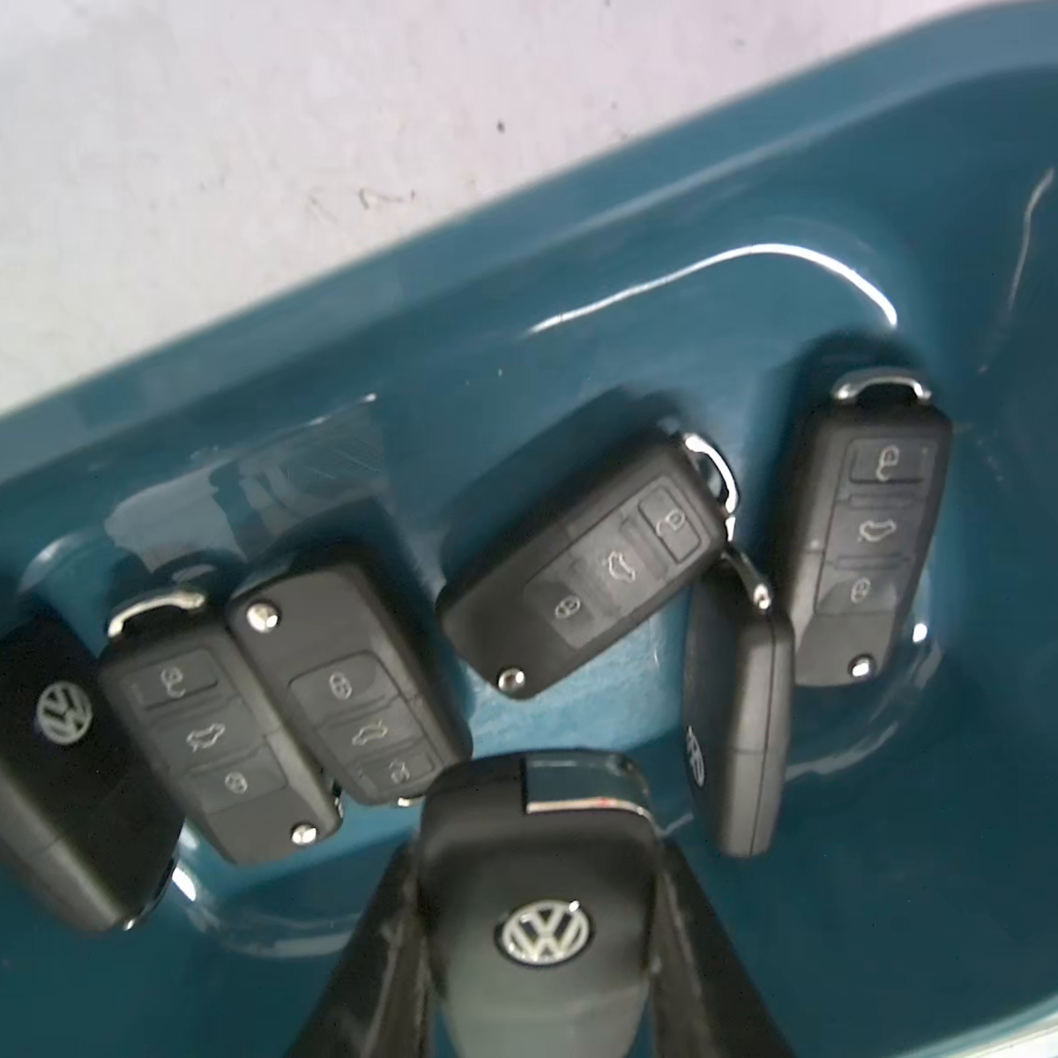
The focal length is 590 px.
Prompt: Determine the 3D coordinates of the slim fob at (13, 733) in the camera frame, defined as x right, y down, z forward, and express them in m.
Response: (-0.096, 0.036, 0.110)

